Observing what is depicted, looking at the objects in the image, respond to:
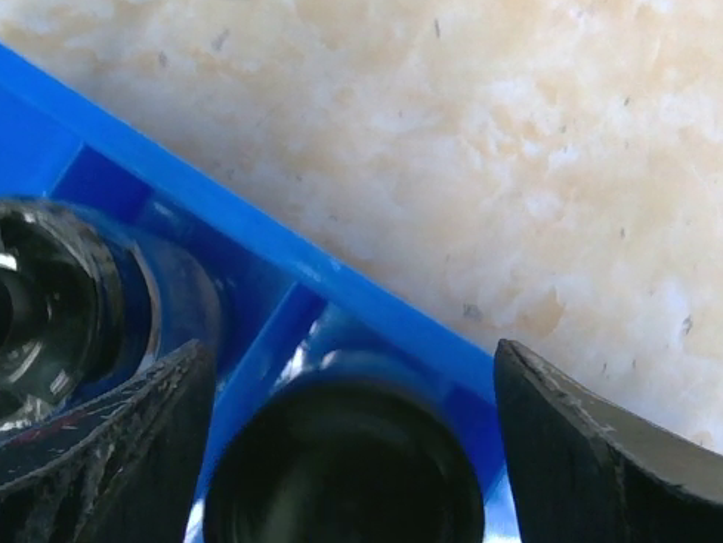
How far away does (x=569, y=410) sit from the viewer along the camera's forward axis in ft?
0.33

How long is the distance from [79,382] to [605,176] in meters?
0.21

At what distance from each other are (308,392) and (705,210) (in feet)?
0.64

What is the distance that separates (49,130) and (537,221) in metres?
0.20

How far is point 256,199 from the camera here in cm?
26.3

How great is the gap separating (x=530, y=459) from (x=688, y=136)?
0.20m

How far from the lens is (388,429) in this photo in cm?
13.5

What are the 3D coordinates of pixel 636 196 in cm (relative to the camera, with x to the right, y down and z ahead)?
(11.1, -3.1, 25.6)

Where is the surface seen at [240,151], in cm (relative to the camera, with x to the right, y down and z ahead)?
(-5.0, -5.0, 26.5)

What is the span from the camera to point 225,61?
0.27 meters

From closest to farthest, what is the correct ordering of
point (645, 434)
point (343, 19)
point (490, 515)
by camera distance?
point (645, 434)
point (490, 515)
point (343, 19)

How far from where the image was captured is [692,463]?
0.08 meters

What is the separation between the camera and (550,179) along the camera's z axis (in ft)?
0.85

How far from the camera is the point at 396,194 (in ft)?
0.85

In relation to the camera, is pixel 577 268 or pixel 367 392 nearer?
pixel 367 392

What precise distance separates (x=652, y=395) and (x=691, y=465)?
18.6 cm

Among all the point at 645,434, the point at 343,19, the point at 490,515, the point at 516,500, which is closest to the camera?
the point at 645,434

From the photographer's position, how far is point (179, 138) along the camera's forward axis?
267 millimetres

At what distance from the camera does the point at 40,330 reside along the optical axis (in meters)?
0.14

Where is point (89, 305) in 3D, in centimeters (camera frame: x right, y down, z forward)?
(-6.1, 0.8, 14.5)

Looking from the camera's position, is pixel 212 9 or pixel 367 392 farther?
pixel 212 9

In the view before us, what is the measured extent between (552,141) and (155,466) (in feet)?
0.68

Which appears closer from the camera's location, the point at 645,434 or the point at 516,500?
the point at 645,434
